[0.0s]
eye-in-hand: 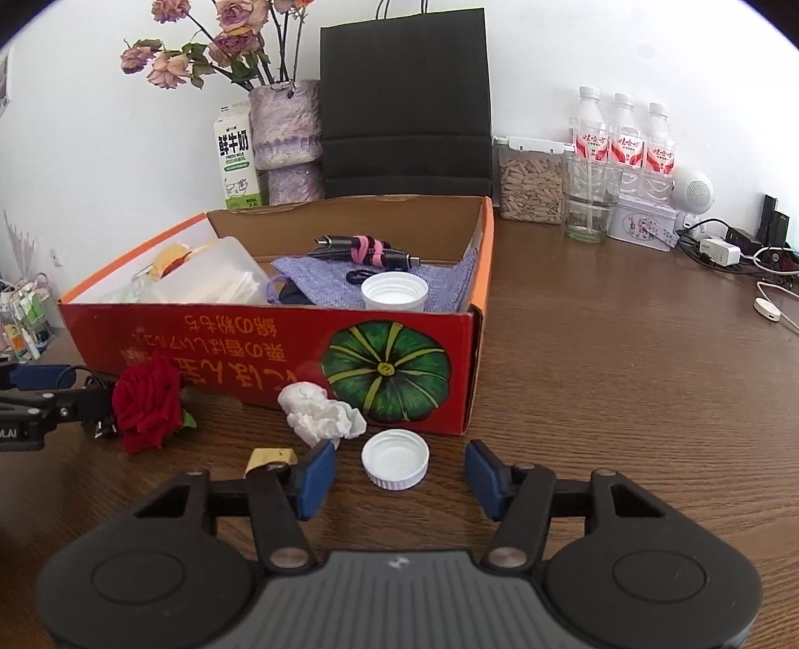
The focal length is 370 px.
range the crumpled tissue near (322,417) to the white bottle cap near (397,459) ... 4.0 centimeters
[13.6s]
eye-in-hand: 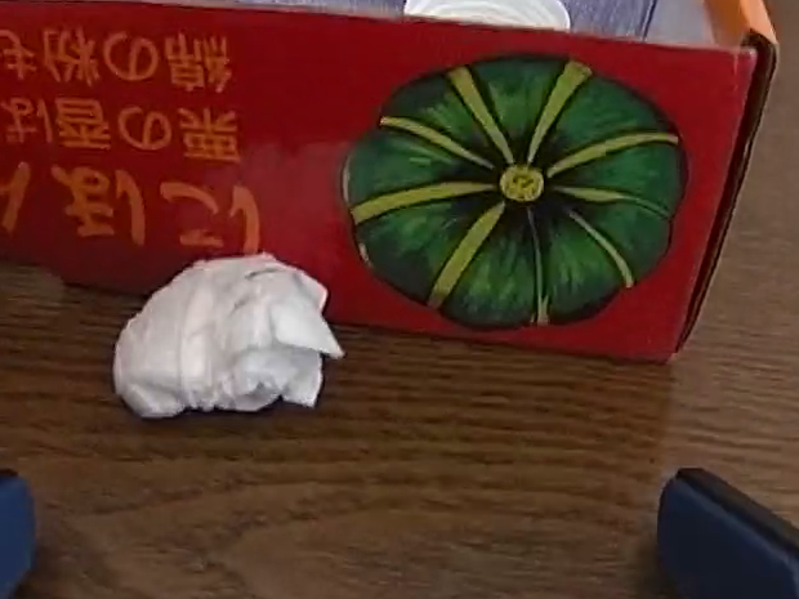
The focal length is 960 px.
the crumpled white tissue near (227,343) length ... 4.1 centimeters
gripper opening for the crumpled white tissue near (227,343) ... 2.9 centimeters
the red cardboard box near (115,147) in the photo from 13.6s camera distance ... 17.5 centimeters
